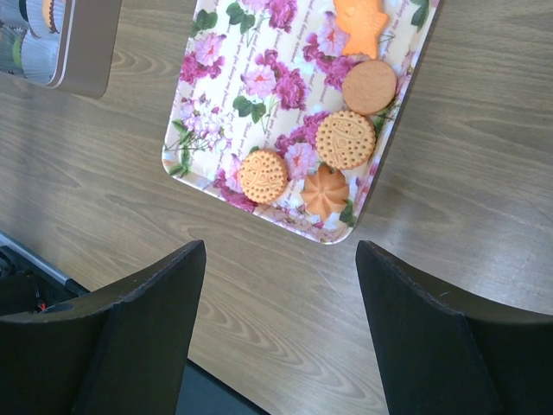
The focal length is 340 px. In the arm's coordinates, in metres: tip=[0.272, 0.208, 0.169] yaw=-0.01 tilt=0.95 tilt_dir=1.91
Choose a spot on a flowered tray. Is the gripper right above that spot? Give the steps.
Flowered tray: at (216, 121)
Where the gripper would land: (353, 227)
Error right in the picture ≈ -0.138 m
Error up in the picture ≈ 0.101 m
Picture right, in the arm's axes = (cos(yaw), sin(yaw)) = (cos(-0.01), sin(-0.01)) = (1.000, -0.010)
Picture up, in the arm's axes = (-sin(yaw), cos(yaw)) = (0.010, 1.000)
Move = error right × picture right + error up × picture up = -0.138 × (1.000, -0.010) + 0.101 × (0.010, 1.000) = (-0.137, 0.102) m
New position = tip + move = (0.272, 0.208) + (-0.137, 0.102) = (0.135, 0.310) m
Distance to move = √((-0.137)² + 0.102²) = 0.171 m
Lined up (within 0.02 m)? 0.171 ≥ 0.02, so no
